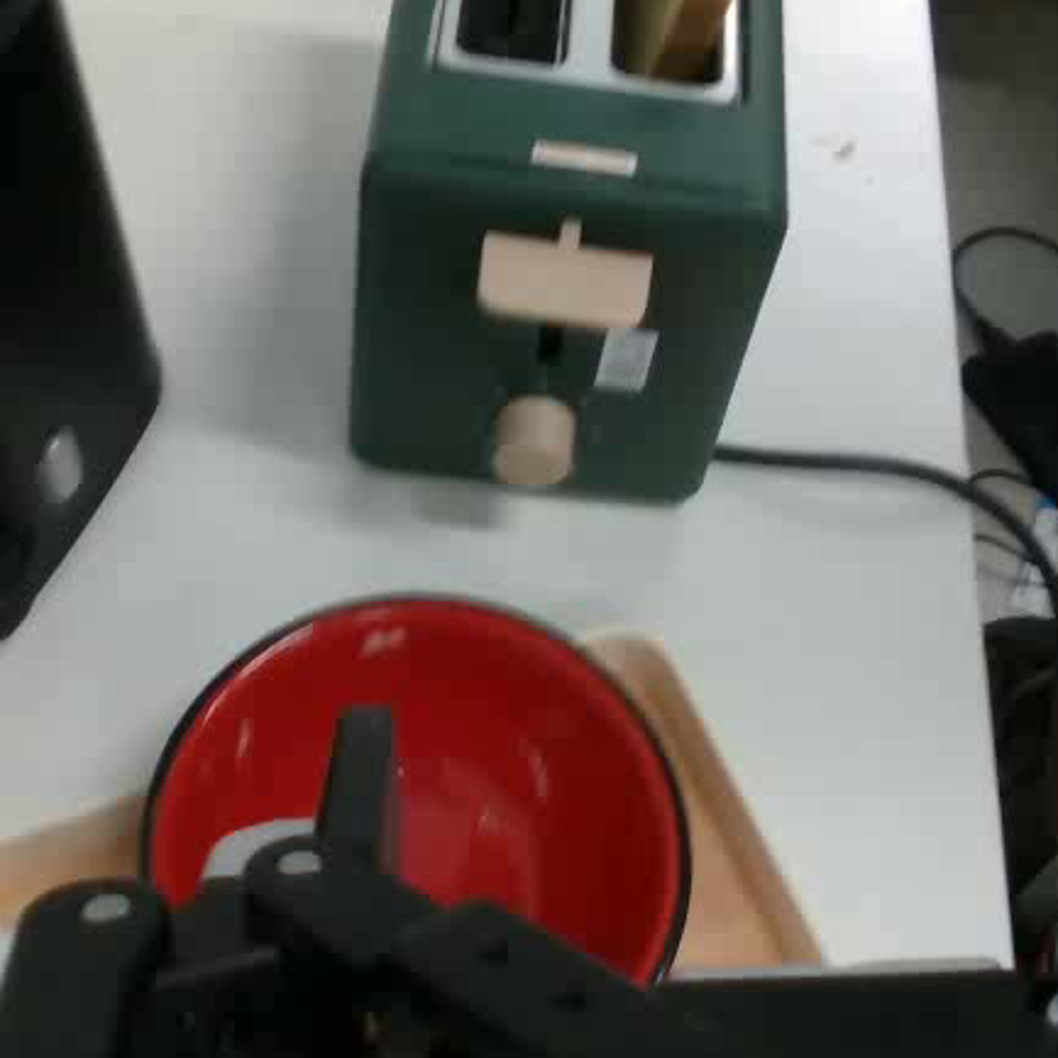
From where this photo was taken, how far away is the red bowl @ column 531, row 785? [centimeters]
It's roughly 47.3 cm from the lens.

